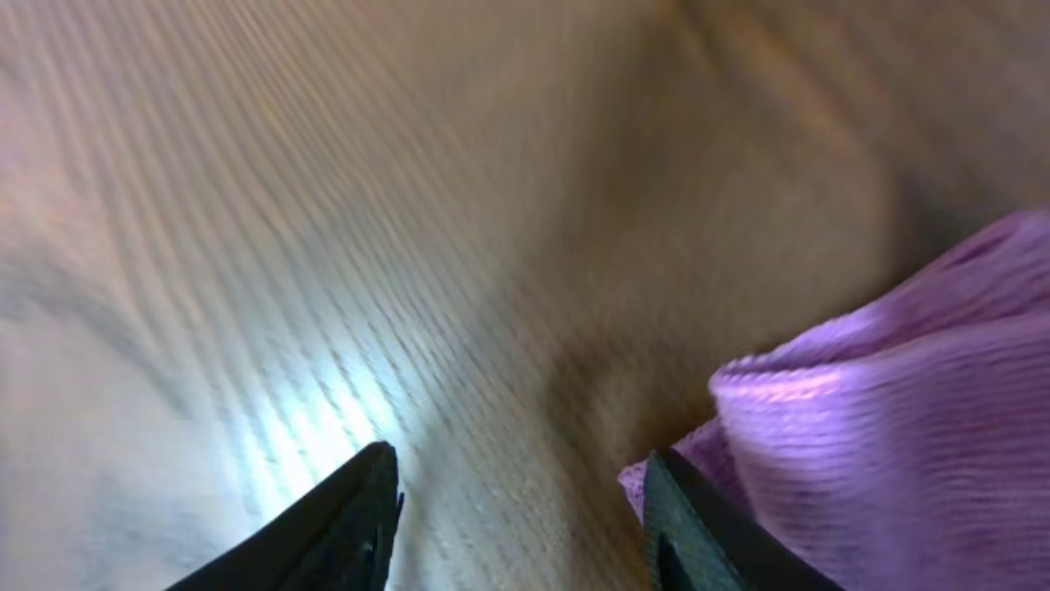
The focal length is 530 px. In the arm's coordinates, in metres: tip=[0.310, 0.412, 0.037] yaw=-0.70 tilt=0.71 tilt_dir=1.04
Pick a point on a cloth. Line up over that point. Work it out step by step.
Cloth: pixel (873, 444)
Spot straight below the gripper: (544, 473)
Gap right in the picture ~ 0.074 m
Gap up in the picture ~ 0.008 m
Picture right, in the arm's axes = (cos(yaw), sin(yaw)) = (cos(-0.70), sin(-0.70)) = (0.765, -0.644)
Picture up, in the arm's axes = (-sin(yaw), cos(yaw)) = (0.644, 0.765)
Move = gap right * picture right + gap up * picture up = 0.074 * (0.765, -0.644) + 0.008 * (0.644, 0.765) = (0.062, -0.042) m
Goal = tip + move = (0.310, 0.412) + (0.062, -0.042) = (0.372, 0.370) m
Distance to move = sqrt(0.062**2 + (-0.042)**2) = 0.075 m
Lined up to begin with (within 0.02 m)? 0.075 >= 0.02, so no
